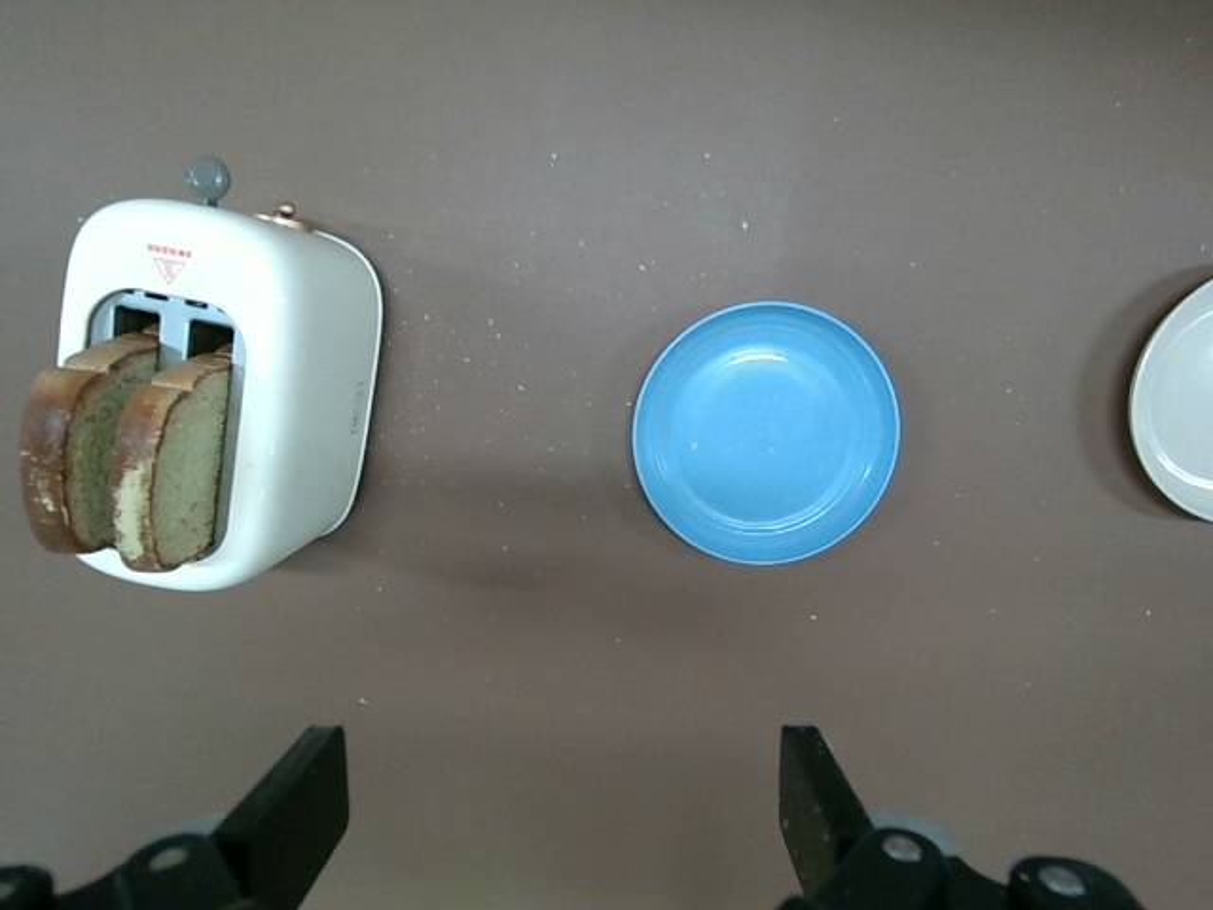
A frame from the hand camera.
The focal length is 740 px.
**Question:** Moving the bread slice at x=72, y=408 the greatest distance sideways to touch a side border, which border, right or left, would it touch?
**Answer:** Right.

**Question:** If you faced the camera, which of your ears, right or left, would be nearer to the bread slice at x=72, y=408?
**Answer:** Right.

